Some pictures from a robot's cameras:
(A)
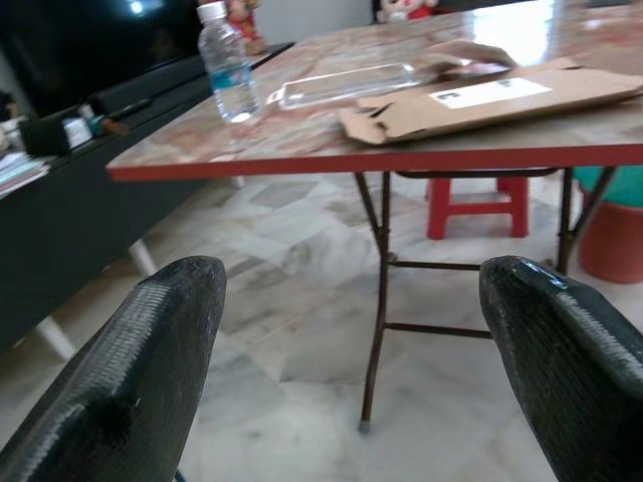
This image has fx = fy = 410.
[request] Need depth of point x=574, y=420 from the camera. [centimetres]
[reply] ~6.5cm
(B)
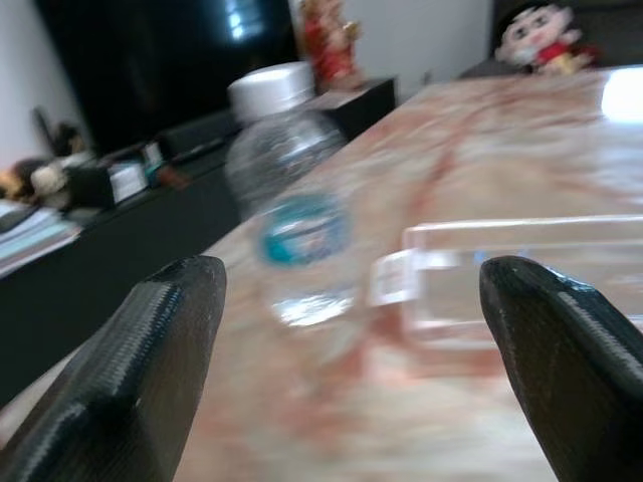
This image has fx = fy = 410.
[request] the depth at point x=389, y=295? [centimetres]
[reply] ~22.4cm
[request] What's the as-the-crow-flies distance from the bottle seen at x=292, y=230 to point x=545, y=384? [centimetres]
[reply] ~14.2cm
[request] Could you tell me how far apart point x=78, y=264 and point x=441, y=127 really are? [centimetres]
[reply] ~72.3cm
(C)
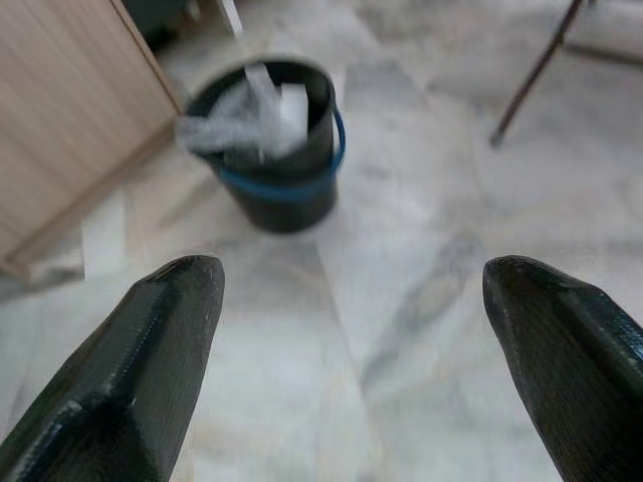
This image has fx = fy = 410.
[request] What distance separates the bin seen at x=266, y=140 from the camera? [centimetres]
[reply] ~75.1cm
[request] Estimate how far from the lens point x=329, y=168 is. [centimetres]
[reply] ~76.5cm
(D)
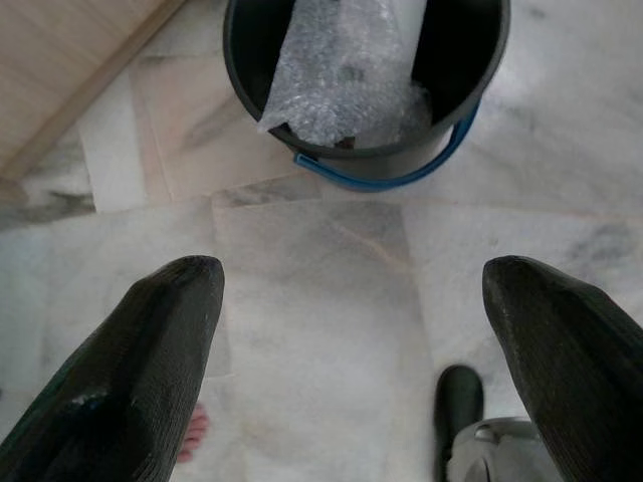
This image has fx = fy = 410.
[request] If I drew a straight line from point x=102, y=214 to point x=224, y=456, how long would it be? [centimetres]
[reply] ~46.6cm
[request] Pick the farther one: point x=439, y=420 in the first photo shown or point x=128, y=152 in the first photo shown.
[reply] point x=439, y=420 in the first photo shown
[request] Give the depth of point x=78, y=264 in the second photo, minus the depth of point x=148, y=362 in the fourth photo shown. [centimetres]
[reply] 72.3cm
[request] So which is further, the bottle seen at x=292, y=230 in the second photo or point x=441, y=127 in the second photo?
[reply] point x=441, y=127 in the second photo
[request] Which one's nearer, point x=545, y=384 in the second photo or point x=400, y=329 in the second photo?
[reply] point x=545, y=384 in the second photo
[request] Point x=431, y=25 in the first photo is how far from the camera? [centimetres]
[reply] ~85.7cm
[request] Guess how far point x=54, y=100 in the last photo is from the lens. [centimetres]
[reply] ~62.6cm
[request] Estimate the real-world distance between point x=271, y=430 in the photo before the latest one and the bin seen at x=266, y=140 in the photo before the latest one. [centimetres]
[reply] ~51.2cm
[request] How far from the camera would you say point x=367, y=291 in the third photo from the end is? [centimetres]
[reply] ~24.2cm
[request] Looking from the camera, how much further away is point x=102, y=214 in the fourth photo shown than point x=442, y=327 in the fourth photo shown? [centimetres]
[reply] ~11.2cm
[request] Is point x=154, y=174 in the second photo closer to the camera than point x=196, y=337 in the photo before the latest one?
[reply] no
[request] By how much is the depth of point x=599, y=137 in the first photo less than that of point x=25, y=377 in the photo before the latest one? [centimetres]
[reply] 47.5cm
